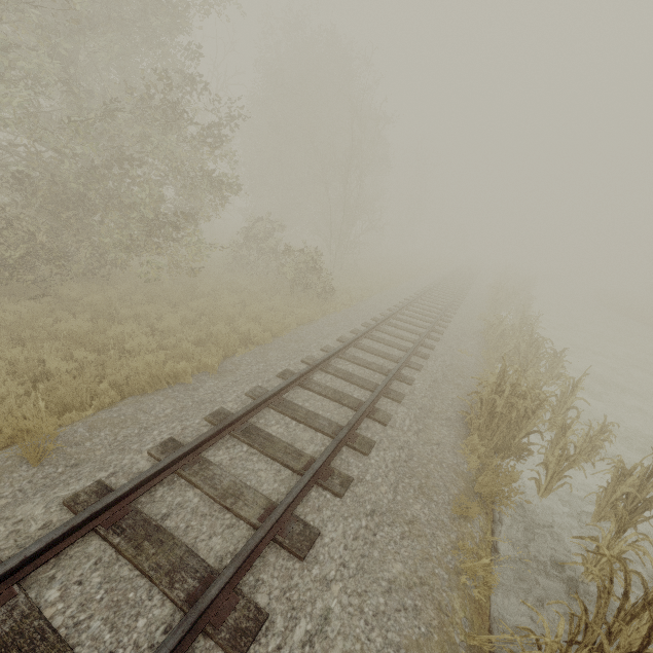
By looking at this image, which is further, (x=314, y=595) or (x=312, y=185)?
(x=312, y=185)

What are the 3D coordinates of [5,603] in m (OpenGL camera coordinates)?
(-2.62, -2.26, -2.69)

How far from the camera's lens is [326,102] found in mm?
27912

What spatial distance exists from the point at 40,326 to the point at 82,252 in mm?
3862

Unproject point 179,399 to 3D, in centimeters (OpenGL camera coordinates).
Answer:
(-264, -131, -592)

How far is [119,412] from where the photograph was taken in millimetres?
5311

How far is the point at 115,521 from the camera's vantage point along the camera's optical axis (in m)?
3.46

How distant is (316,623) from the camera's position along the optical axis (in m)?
3.06

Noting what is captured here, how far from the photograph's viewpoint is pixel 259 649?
9.07ft

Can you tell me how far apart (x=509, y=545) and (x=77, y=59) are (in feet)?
56.5

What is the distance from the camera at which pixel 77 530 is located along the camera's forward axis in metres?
3.28

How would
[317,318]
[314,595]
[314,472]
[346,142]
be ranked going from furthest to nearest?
[346,142] > [317,318] > [314,472] > [314,595]

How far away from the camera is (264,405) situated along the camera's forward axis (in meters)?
5.84

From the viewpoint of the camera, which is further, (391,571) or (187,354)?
(187,354)

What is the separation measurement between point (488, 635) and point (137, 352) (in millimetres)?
7898

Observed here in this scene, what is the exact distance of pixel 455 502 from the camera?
4.98 metres

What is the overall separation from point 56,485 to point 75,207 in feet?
32.0

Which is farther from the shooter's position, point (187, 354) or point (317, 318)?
point (317, 318)

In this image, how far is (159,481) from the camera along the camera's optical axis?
402 centimetres

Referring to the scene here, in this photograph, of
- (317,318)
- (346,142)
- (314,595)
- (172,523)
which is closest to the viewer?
(314,595)
